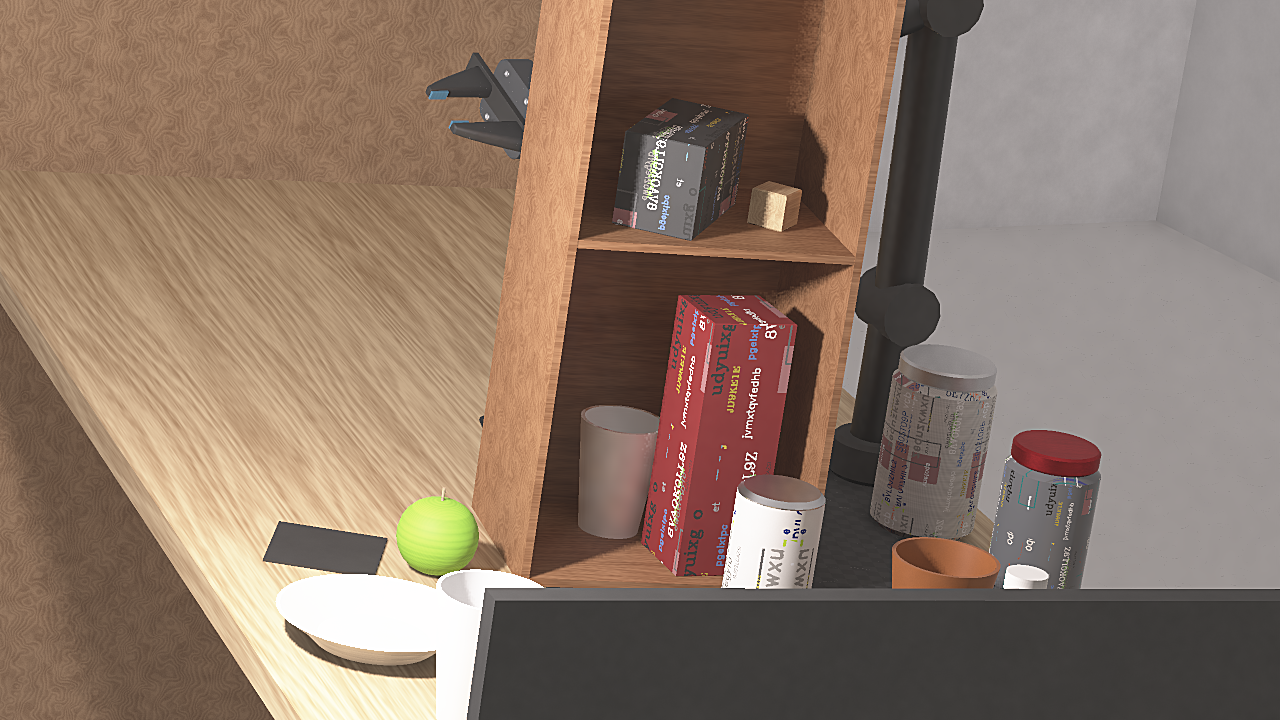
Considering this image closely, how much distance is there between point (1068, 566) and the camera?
345.1 centimetres

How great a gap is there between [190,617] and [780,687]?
1.764 meters

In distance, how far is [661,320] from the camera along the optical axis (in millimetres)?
3488

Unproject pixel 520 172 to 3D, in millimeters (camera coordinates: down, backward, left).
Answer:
(-145, -3409, 92)

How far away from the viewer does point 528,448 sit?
3345 millimetres

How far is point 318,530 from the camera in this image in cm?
339.6

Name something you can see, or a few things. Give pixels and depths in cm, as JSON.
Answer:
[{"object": "cup", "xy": [615, 469], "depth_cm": 343.2}, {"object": "block", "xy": [774, 206], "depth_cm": 336.1}]

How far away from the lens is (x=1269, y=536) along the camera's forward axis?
21.683 feet

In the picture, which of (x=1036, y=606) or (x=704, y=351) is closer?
(x=1036, y=606)

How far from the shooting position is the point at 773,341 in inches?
132.27

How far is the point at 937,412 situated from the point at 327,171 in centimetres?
98.0

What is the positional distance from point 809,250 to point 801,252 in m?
0.011

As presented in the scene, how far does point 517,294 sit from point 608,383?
137 mm

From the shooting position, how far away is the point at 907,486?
3.558 m

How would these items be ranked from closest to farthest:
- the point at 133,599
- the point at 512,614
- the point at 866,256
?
the point at 512,614 < the point at 133,599 < the point at 866,256

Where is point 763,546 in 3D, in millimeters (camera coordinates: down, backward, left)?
(137, -3255, -91)

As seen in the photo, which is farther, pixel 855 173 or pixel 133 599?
pixel 133 599

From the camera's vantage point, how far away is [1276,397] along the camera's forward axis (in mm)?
7285
